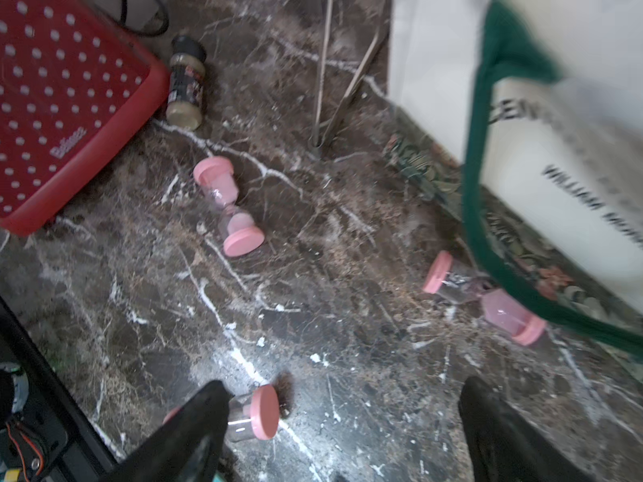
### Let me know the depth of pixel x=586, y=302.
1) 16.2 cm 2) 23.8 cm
2

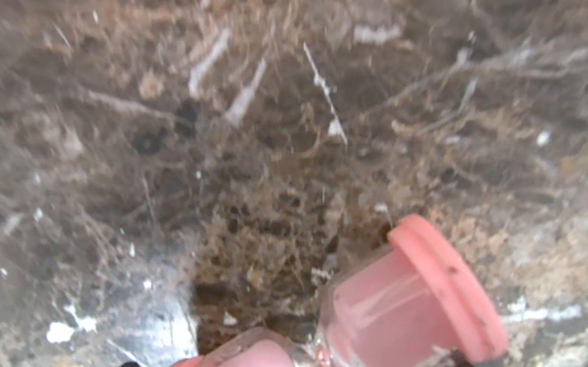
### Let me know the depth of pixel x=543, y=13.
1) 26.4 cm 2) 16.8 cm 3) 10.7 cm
3

